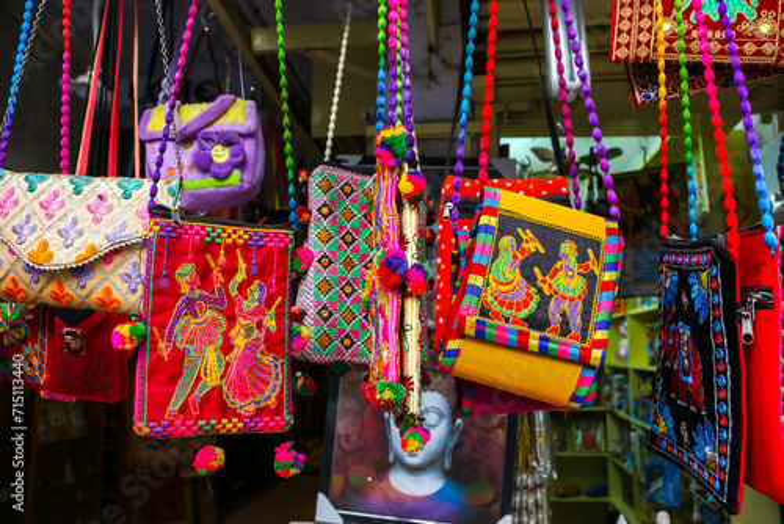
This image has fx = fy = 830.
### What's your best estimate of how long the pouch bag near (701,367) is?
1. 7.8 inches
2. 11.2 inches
2

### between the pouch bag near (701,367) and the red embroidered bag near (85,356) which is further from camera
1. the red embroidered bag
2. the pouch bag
1

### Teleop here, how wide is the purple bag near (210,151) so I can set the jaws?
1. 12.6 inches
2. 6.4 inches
2

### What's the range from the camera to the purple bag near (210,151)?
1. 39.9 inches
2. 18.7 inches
1

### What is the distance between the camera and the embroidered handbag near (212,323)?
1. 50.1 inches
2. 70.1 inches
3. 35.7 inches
3

